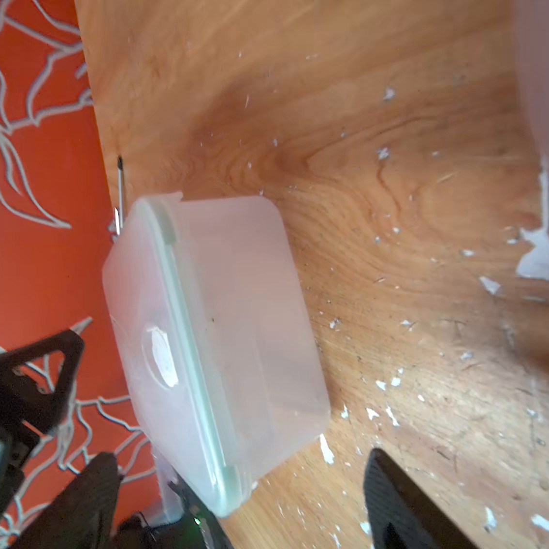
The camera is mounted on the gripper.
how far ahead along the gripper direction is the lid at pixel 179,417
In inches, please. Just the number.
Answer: 2.0
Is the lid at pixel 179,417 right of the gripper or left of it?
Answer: left
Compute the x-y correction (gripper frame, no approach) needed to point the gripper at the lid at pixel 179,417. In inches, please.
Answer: left 1.2; down 1.4
